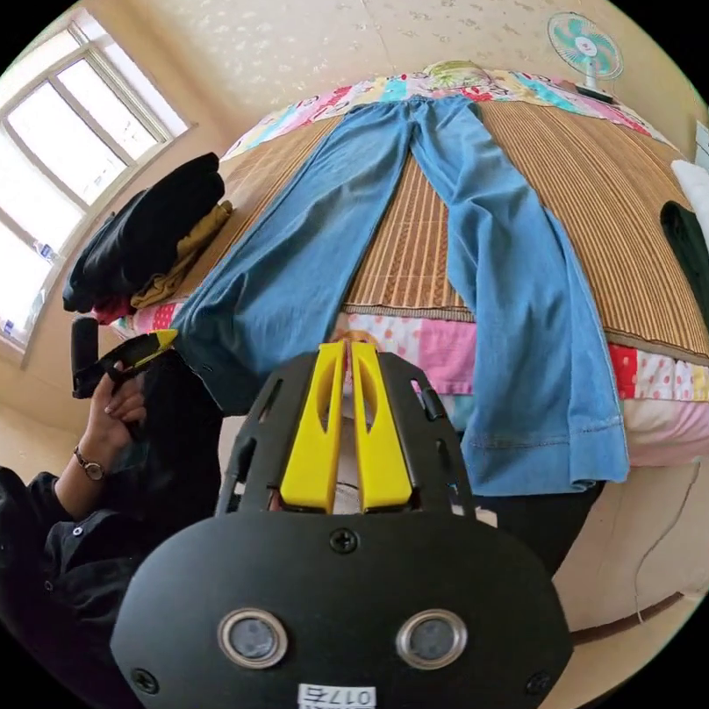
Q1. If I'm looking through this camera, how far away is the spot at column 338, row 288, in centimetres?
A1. About 32.2 centimetres from the camera.

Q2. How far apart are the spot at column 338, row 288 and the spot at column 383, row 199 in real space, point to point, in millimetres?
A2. 210 millimetres or so.

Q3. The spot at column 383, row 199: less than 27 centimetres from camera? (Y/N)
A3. N

